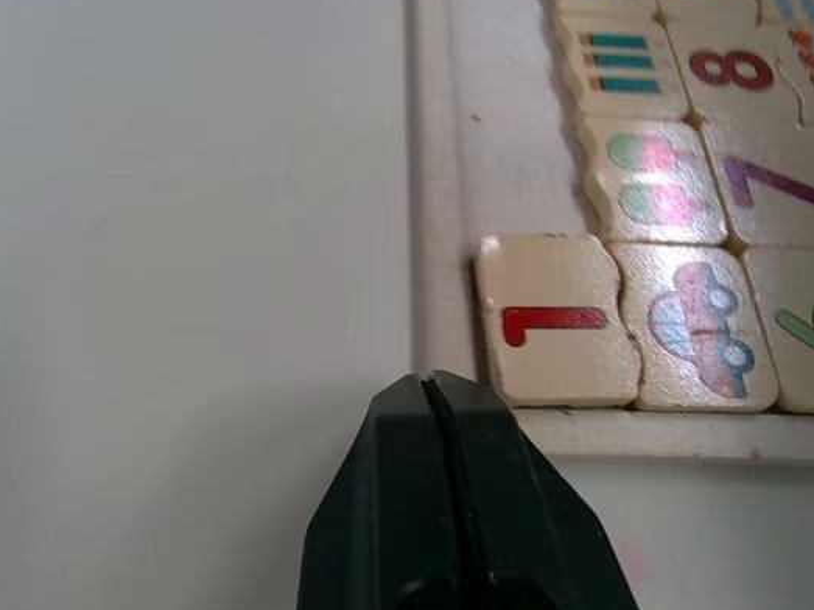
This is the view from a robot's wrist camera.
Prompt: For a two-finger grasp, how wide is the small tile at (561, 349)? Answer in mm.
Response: 27 millimeters

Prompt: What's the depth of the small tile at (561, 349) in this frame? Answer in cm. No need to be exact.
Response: 12 centimeters

